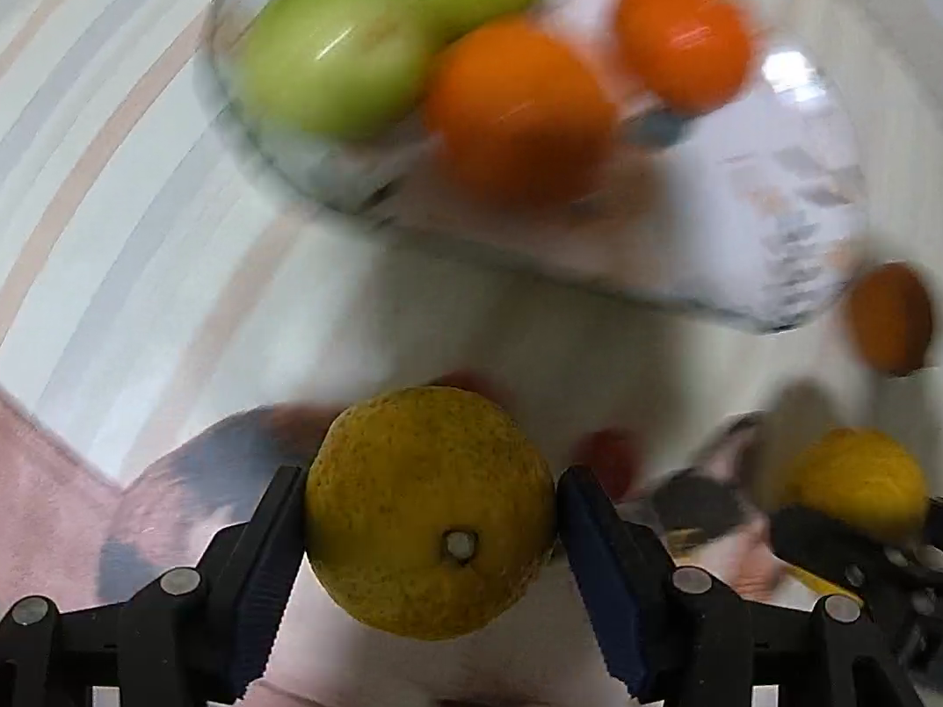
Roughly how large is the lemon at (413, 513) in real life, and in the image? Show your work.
Actual size ≈ 5.1 cm
Opposite edges: (306, 517), (554, 509)
Apparent size = sqrt((554 - 306)^2 + (517 - 509)^2) = 248 px
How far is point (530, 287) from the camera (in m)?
0.197
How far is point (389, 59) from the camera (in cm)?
13.8
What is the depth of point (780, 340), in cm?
21.6
